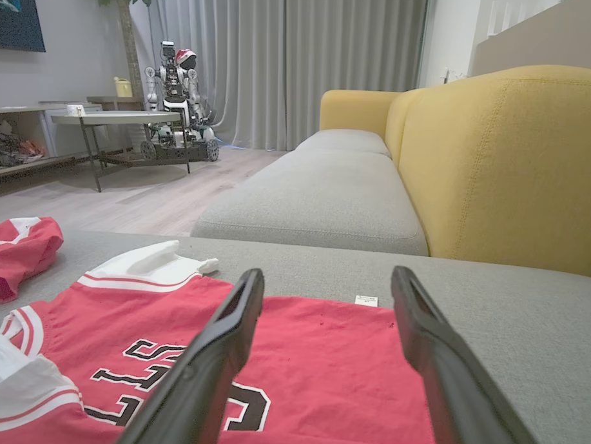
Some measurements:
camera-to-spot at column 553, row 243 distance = 55.6 centimetres
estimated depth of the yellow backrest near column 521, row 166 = 52.7 centimetres
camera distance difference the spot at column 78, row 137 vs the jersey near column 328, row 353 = 227.9 centimetres
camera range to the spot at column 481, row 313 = 34.1 centimetres
